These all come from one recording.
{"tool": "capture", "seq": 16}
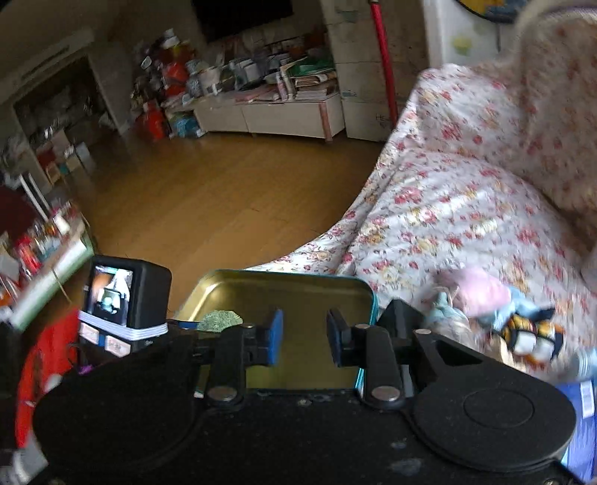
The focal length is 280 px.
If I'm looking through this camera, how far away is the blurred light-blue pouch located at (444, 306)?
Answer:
around 10.3 inches
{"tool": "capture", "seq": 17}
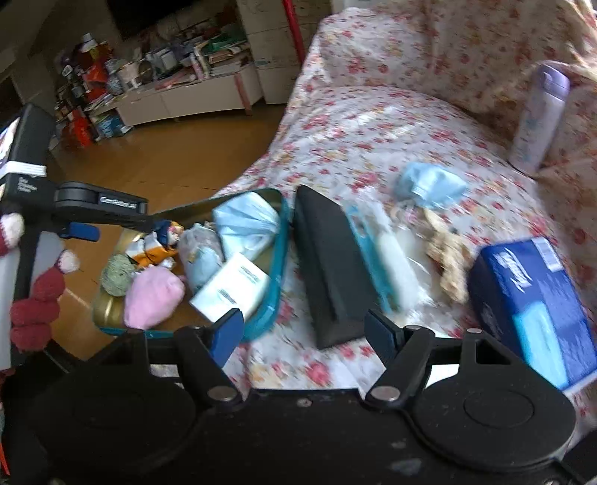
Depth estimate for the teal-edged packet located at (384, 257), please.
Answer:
around 10.4 inches
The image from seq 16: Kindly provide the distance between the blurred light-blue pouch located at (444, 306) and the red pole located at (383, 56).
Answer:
around 35.9 inches
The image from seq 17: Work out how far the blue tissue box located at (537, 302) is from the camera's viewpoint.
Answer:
around 6.6 inches
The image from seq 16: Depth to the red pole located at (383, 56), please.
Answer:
around 31.2 inches
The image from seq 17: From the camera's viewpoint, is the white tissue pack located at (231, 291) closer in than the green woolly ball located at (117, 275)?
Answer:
yes
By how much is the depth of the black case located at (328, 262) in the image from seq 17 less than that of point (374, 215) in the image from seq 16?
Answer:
11.0 inches
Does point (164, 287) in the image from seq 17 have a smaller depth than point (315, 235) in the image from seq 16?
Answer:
yes
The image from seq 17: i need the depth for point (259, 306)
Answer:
around 10.4 inches
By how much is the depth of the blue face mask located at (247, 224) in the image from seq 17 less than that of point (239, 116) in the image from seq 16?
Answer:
60.5 inches
